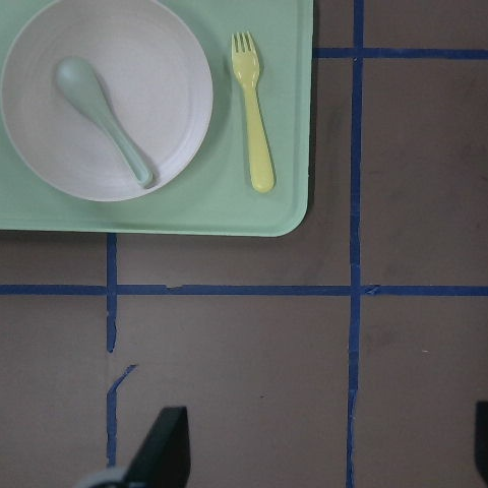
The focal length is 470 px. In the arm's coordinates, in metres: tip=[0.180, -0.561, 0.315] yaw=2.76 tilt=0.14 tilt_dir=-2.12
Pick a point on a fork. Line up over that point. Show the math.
Fork: pixel (254, 127)
Spot straight below the gripper: (301, 314)
Offset right in the image ~ -0.043 m
Offset up in the image ~ 0.185 m
Image right, in the arm's axes = (cos(yaw), sin(yaw)) = (cos(2.76), sin(2.76)) = (-0.928, 0.372)
Image up, in the arm's axes = (-sin(yaw), cos(yaw)) = (-0.372, -0.928)
Move = offset right * image right + offset up * image up = -0.043 * (-0.928, 0.372) + 0.185 * (-0.372, -0.928) = (-0.029, -0.188) m
Goal = tip + move = (0.180, -0.561) + (-0.029, -0.188) = (0.151, -0.749) m
Distance to move = sqrt((-0.029)**2 + (-0.188)**2) = 0.190 m
Lined up before moving (within 0.02 m)? 0.190 >= 0.02, so no
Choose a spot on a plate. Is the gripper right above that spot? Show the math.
Plate: pixel (155, 61)
Spot straight below the gripper: (301, 314)
Offset right in the image ~ -0.141 m
Offset up in the image ~ 0.254 m
Image right, in the arm's axes = (cos(yaw), sin(yaw)) = (cos(2.76), sin(2.76)) = (-0.928, 0.372)
Image up, in the arm's axes = (-sin(yaw), cos(yaw)) = (-0.372, -0.928)
Move = offset right * image right + offset up * image up = -0.141 * (-0.928, 0.372) + 0.254 * (-0.372, -0.928) = (0.036, -0.288) m
Goal = tip + move = (0.180, -0.561) + (0.036, -0.288) = (0.216, -0.849) m
Distance to move = sqrt(0.036**2 + (-0.288)**2) = 0.290 m
Lined up (within 0.02 m)? 0.290 >= 0.02, so no
